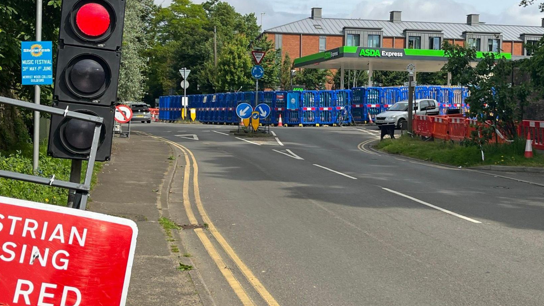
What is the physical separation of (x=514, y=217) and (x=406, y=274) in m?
4.62

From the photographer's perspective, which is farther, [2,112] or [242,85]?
[242,85]

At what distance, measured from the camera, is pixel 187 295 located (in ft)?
22.9

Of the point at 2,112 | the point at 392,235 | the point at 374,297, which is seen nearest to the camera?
the point at 374,297

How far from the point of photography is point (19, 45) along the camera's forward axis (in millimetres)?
14071

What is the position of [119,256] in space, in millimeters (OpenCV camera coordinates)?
(-903, 615, 4340)

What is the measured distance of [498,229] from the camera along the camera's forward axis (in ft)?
35.1

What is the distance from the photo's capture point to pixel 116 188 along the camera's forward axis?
14.8m

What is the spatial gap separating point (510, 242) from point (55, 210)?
23.1ft

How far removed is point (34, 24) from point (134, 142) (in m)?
14.1

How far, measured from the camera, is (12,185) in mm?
11026

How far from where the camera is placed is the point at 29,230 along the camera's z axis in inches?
165

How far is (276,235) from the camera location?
10.4m

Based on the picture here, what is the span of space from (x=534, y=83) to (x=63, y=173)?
17484mm

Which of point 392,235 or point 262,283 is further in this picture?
point 392,235

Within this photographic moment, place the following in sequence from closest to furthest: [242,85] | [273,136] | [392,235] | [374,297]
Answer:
[374,297] < [392,235] < [273,136] < [242,85]

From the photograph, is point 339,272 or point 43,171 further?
point 43,171

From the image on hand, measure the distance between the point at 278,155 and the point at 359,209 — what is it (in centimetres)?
1205

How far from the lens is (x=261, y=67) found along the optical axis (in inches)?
1321

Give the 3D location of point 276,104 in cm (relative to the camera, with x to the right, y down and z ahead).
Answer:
(29, -346, 5148)

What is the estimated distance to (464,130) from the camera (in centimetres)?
2655

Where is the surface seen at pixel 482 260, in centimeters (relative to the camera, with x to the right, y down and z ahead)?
(253, 129, 864)

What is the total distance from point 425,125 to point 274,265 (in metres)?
23.5
